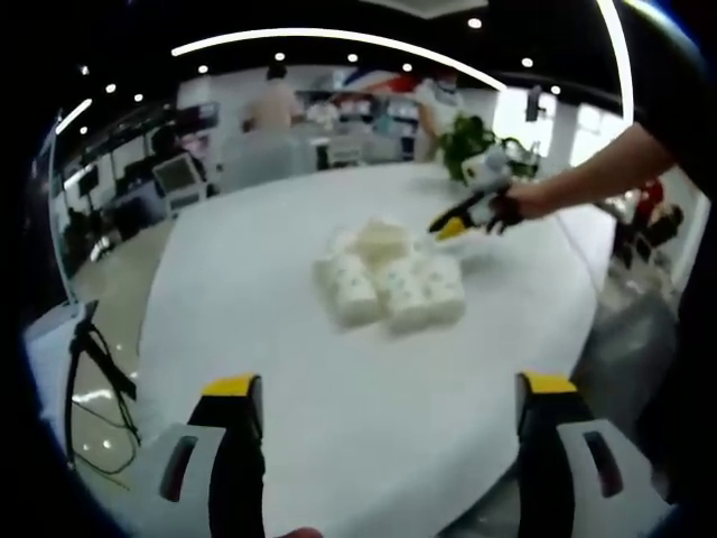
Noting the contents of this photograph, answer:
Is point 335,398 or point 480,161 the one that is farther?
point 480,161

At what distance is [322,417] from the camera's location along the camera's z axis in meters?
0.214

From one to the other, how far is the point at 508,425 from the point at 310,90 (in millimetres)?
5307

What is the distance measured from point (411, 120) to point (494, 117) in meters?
1.972

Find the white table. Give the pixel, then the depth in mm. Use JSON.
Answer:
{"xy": [336, 448], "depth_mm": 187}

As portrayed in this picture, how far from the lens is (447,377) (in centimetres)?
26.1

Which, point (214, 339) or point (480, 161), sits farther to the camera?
point (480, 161)

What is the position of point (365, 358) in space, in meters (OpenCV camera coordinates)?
(-0.018, 0.103, 0.282)

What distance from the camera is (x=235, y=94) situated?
1.996m

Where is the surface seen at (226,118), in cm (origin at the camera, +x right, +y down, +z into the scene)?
(-191.0, -194.0, 201.6)

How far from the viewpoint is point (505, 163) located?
0.343 meters

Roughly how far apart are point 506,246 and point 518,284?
162 millimetres

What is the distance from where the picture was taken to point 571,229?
0.717 metres

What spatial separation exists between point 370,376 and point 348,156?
9.723 feet

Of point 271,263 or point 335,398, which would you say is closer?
point 335,398

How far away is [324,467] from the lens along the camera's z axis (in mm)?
169

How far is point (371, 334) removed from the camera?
1.023ft

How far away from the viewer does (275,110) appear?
165.1cm
